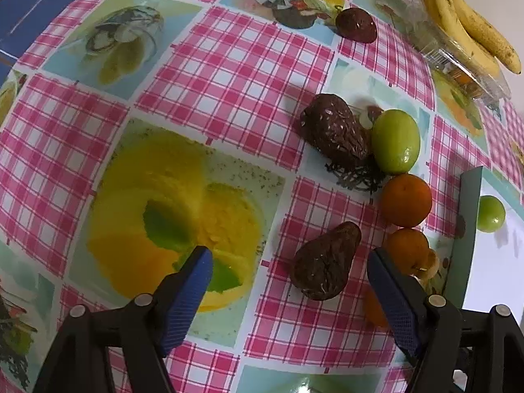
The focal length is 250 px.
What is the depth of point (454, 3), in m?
0.200
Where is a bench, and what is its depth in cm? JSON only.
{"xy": [210, 91], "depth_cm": 15.9}
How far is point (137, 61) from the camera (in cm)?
14.6
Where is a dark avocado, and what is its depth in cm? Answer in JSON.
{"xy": [325, 262], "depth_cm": 12.6}
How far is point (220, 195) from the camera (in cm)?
14.5
